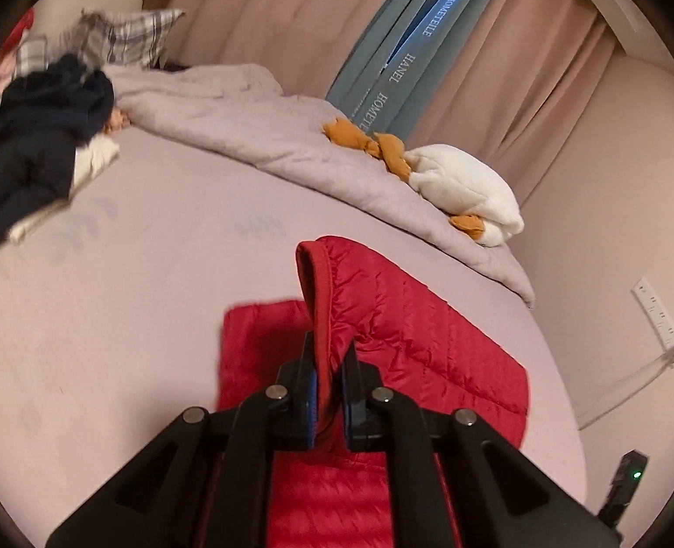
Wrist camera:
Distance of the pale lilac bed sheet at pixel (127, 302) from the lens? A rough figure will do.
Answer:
approximately 230mm
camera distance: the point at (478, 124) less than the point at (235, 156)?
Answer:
no
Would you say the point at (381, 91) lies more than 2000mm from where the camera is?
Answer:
no
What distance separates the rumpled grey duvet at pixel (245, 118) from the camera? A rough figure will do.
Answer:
approximately 604mm
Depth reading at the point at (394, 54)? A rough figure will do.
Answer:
approximately 930mm
